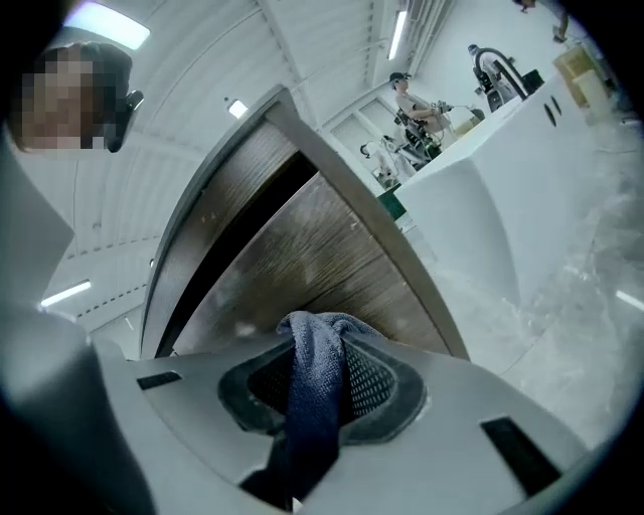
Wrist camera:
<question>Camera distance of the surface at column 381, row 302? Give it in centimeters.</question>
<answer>The depth is 12 cm.</answer>
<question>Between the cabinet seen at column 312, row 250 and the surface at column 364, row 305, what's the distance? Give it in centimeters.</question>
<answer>Estimated: 6 cm.</answer>
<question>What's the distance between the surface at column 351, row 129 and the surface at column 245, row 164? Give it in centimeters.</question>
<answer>Estimated: 431 cm.</answer>
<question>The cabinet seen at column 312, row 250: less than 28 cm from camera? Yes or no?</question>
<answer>Yes.</answer>
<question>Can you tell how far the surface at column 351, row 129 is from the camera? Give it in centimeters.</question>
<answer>Roughly 306 cm.</answer>
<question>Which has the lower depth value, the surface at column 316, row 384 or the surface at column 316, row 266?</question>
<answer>That's the surface at column 316, row 384.</answer>
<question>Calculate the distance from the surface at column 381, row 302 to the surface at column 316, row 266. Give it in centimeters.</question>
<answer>That's roughly 6 cm.</answer>
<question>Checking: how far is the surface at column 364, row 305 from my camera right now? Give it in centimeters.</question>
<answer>Maybe 12 cm.</answer>
